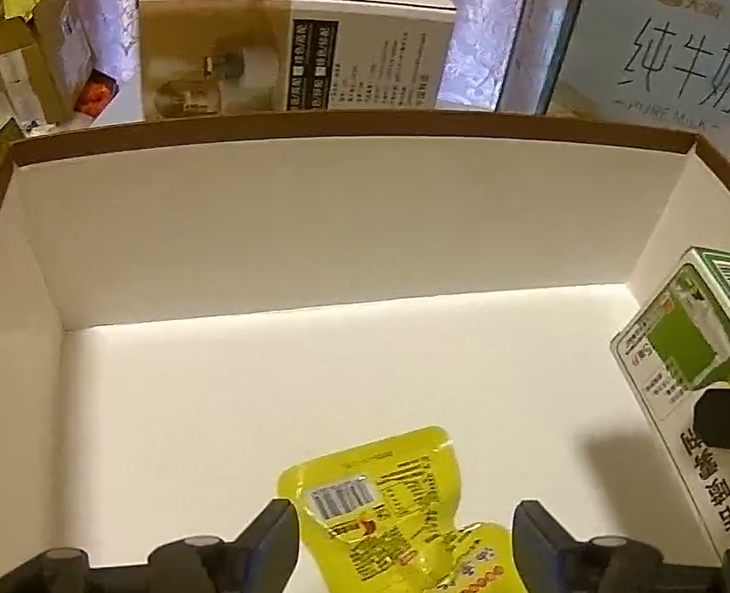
The yellow snack pouch at (403, 551) and the spot at pixel (491, 42): which one is nearer to the camera?
the yellow snack pouch at (403, 551)
Give me the range from the camera to the spot at pixel (509, 487). No need to be exact.
around 0.28 m
How far into the scene is the spot at pixel (408, 153), counting from the camera? No need to be exact.
around 0.28 m
Checking: how far is the spot at pixel (215, 443) from my camera right now? No need to be exact.
around 0.28 m
Determine the distance from the yellow snack pouch at (403, 551) to the spot at pixel (681, 213). No need to be exact.
around 0.24 m
Is the spot at pixel (208, 142) set back farther from the camera than the spot at pixel (681, 213)?
no
Give the depth of the spot at pixel (486, 518) relative to the camera. No need to be exact.
around 0.26 m
